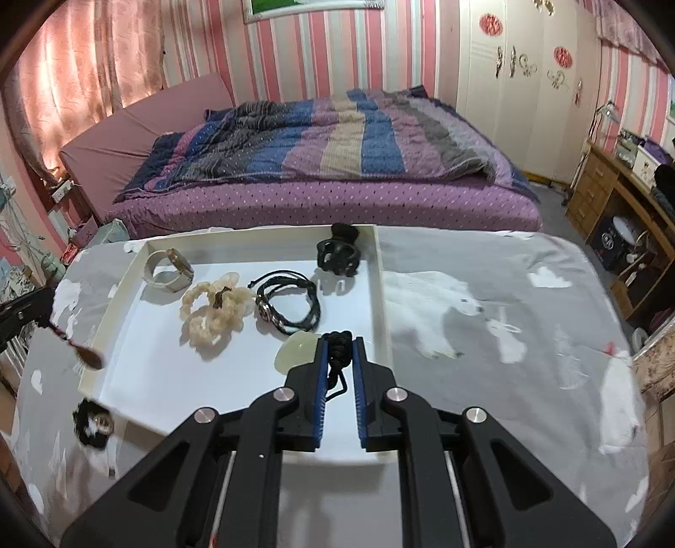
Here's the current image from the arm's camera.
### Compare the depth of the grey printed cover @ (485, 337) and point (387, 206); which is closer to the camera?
the grey printed cover @ (485, 337)

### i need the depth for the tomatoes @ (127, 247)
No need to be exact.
not in view

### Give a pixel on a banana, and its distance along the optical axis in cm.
not in view

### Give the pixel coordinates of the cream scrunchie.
(215, 314)

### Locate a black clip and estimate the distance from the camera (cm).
(338, 253), 27 centimeters

